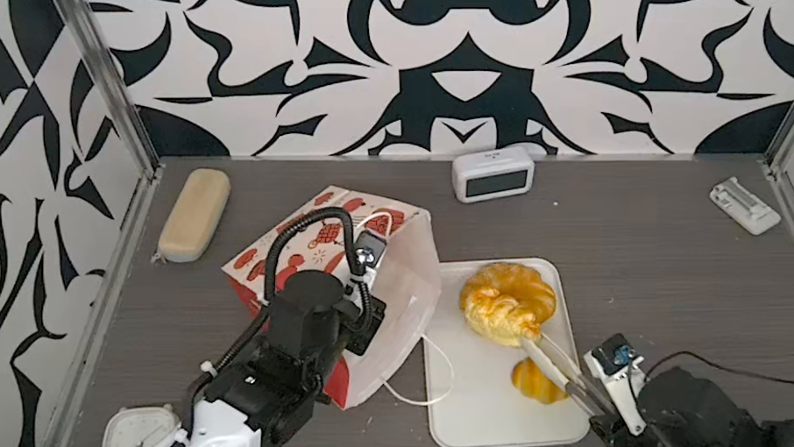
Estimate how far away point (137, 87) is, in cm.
114.6
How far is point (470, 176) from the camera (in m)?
1.116
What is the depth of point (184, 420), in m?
0.547
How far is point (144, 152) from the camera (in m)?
1.231
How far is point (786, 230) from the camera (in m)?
1.151
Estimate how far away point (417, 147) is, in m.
1.274
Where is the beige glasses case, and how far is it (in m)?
(200, 196), 1.123 m
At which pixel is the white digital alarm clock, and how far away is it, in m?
(478, 175), 1.124 m
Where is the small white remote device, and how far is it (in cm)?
(741, 206), 114.9 cm
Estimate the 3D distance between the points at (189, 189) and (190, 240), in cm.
10.8
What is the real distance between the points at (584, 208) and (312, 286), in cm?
66.0
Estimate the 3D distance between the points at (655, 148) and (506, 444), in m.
0.677
